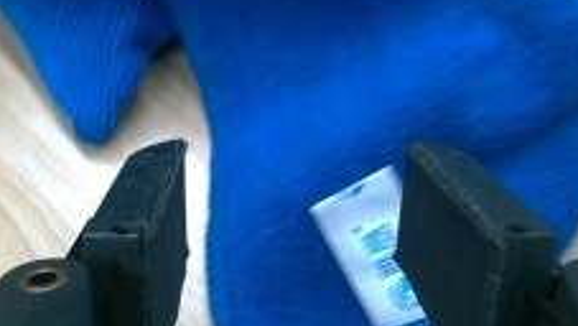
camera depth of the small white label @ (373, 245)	13 centimetres
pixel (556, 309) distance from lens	7 centimetres
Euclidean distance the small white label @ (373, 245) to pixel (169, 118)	7 centimetres
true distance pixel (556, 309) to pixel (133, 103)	13 centimetres
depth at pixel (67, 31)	16 centimetres
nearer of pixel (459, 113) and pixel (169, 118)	pixel (459, 113)
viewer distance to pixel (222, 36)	16 centimetres
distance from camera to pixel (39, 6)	16 centimetres
